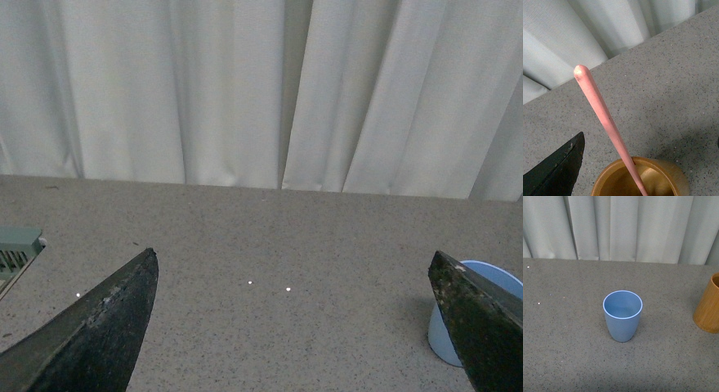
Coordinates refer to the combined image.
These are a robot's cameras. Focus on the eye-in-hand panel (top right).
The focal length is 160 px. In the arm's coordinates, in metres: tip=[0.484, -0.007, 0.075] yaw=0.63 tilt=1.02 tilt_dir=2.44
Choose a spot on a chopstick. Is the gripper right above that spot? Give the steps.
Chopstick: at (606, 118)
Spot straight below the gripper: (680, 161)
Offset right in the picture ≈ -0.022 m
Offset up in the picture ≈ 0.010 m
Picture right, in the arm's axes = (cos(yaw), sin(yaw)) = (cos(0.63), sin(0.63)) = (0.808, 0.589)
Picture up, in the arm's axes = (-sin(yaw), cos(yaw)) = (-0.589, 0.808)
Move = offset right * picture right + offset up * picture up = -0.022 * (0.808, 0.589) + 0.010 * (-0.589, 0.808) = (-0.024, -0.005) m
New position = tip + move = (0.484, -0.007) + (-0.024, -0.005) = (0.460, -0.012) m
Distance to move = sqrt((-0.024)^2 + (-0.005)^2) = 0.025 m
Lined up (within 0.02 m)? 0.025 >= 0.02, so no
